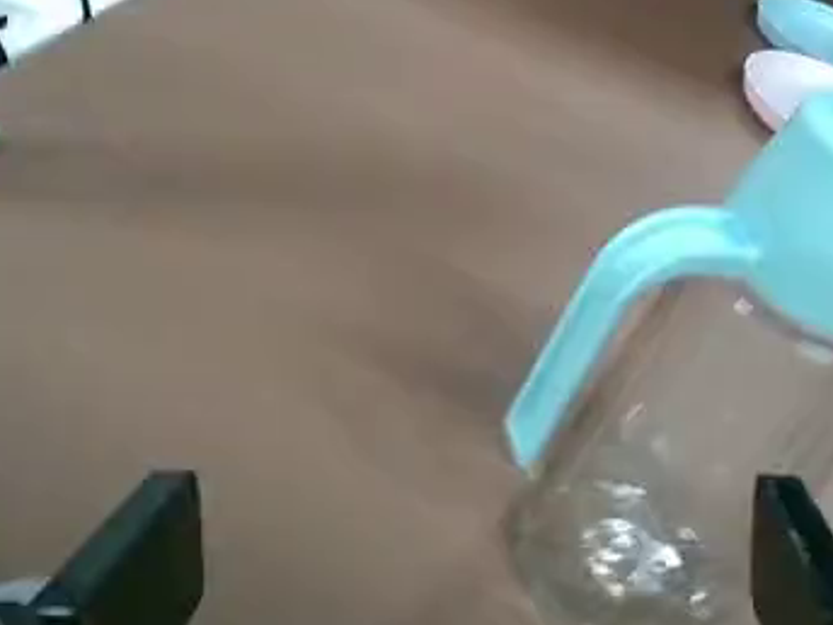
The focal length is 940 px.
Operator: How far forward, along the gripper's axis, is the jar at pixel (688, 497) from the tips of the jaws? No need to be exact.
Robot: Roughly 5 in ahead of the tips.
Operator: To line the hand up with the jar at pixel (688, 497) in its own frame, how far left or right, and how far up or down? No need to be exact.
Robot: It's 2 in right and 3 in down in the gripper's frame.
